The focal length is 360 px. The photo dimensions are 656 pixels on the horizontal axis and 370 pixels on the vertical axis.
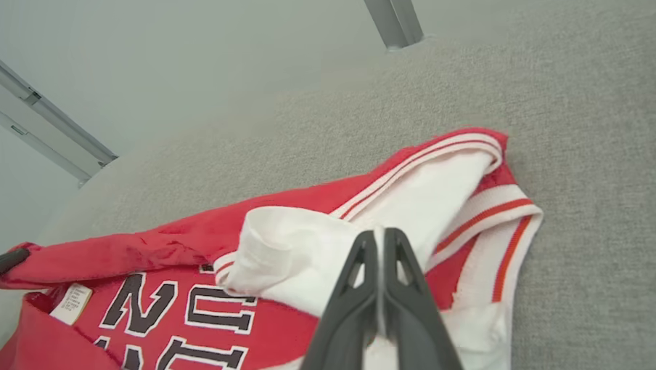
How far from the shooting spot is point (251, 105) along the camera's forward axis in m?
0.434

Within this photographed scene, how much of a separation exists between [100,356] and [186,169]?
0.198 meters

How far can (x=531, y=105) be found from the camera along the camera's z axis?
19.1cm

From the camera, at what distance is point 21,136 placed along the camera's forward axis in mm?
1102

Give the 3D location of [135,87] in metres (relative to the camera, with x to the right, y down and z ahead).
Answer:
(-0.477, -0.240, 0.958)

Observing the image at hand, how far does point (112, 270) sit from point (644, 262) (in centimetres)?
32.8

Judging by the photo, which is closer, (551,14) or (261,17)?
(551,14)

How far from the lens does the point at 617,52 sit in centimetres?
18.6

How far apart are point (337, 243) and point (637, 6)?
242mm

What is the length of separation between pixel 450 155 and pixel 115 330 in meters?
0.253

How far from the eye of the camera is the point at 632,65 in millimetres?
174

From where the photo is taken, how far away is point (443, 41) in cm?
31.0

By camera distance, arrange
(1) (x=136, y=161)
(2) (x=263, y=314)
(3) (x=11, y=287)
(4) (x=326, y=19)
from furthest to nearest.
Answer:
(4) (x=326, y=19) → (1) (x=136, y=161) → (3) (x=11, y=287) → (2) (x=263, y=314)

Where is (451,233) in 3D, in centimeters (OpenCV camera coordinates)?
(5.3, 2.1, 14.8)

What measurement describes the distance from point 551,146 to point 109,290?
328 millimetres

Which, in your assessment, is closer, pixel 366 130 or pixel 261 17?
pixel 366 130

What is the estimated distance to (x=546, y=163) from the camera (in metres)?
0.160

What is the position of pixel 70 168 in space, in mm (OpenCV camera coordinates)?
(-793, -49, 1182)

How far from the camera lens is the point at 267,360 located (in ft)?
0.557

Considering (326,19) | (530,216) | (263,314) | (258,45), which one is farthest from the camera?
(258,45)

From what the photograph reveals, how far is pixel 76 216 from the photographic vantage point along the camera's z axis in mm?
505

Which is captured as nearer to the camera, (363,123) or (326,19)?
(363,123)

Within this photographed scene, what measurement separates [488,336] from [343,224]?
6.9cm
